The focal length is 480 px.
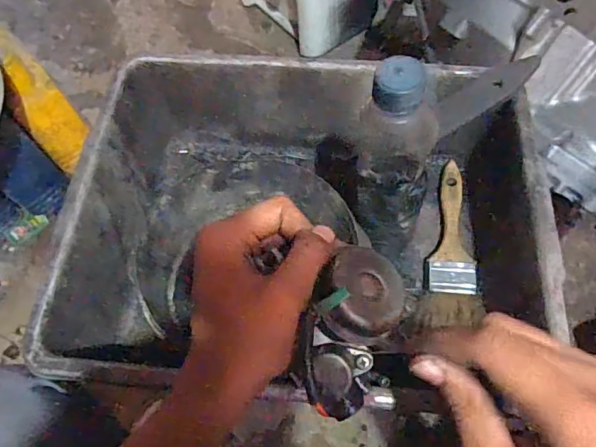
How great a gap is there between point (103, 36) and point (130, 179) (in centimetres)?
87.8

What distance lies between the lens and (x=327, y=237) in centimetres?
27.3

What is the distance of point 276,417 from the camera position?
29.72 inches

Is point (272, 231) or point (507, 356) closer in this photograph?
point (507, 356)

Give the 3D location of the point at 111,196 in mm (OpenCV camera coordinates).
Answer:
(-168, -24, 430)

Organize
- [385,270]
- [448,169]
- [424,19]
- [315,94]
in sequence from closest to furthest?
[385,270] → [315,94] → [448,169] → [424,19]

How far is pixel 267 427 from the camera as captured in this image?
2.452 ft

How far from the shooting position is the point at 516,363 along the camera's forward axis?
0.620 feet

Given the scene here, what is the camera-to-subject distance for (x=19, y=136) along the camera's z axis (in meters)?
0.87

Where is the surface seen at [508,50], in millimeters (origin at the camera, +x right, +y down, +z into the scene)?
(252, -208, 570)

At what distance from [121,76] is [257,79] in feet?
0.42

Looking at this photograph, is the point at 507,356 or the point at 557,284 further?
the point at 557,284

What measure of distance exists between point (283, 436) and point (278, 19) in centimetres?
94.1

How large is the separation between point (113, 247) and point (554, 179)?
0.50 meters

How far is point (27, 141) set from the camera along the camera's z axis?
87.1 centimetres

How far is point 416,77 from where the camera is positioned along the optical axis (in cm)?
28.9

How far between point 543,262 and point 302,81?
269 millimetres

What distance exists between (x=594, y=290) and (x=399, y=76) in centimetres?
76.2

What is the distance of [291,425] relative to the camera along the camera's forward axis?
751 millimetres

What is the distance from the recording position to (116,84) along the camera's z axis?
0.44 meters

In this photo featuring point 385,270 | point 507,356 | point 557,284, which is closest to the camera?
point 507,356

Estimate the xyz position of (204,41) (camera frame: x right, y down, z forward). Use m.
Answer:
(-0.233, -0.454, 1.185)

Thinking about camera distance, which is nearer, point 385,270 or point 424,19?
point 385,270
